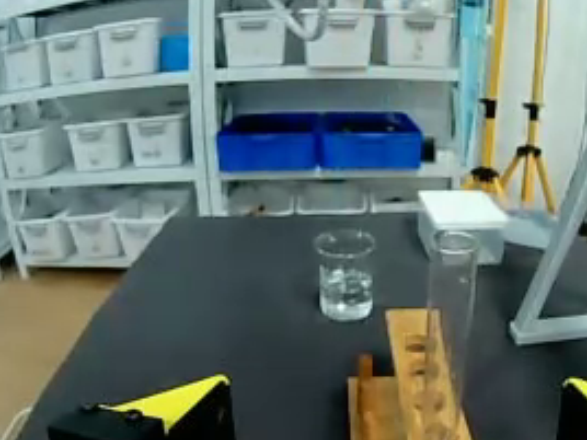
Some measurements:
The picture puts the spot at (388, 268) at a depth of 0.60 meters.
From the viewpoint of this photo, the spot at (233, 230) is 0.75 meters away.
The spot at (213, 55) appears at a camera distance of 1.80 meters.
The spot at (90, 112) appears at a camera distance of 2.39 meters.
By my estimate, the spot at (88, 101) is 2.37 meters from the camera.
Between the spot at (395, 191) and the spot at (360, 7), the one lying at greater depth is the spot at (395, 191).
